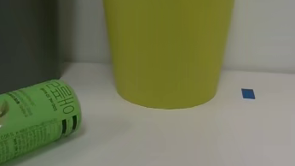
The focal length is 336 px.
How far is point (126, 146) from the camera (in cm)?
37.7
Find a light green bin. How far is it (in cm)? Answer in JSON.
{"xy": [168, 6], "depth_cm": 38.9}
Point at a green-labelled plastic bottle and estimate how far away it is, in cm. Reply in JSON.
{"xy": [26, 122], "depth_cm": 32.0}
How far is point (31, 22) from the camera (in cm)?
44.4
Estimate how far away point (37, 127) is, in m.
0.329
